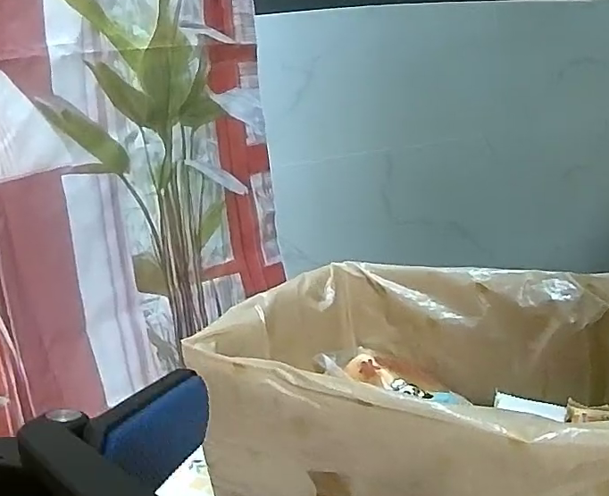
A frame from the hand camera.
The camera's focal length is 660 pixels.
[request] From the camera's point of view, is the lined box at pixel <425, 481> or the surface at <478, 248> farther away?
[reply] I think the surface at <478, 248>.
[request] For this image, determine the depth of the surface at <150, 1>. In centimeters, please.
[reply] About 82.2cm from the camera.
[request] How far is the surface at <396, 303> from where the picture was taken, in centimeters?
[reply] 55.7cm from the camera.
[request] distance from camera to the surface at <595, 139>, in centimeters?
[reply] Looks like 155.8cm.
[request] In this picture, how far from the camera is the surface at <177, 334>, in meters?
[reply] Approximately 0.926m.
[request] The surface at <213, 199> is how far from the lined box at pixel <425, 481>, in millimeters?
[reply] Approximately 676mm.
